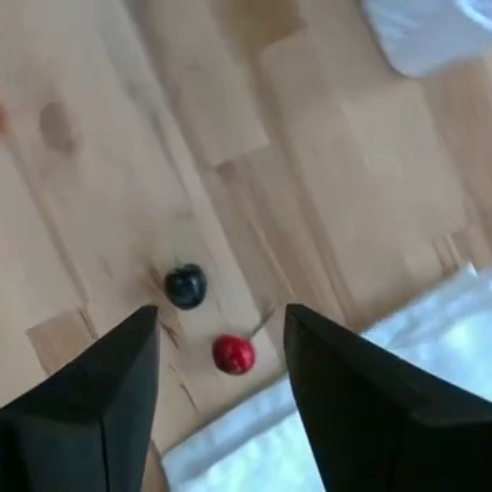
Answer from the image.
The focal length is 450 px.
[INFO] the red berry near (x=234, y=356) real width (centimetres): 2.3
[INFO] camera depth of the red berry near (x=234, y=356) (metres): 0.244
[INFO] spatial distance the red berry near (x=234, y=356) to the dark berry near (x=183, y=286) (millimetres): 48
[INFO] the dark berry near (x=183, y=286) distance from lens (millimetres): 240
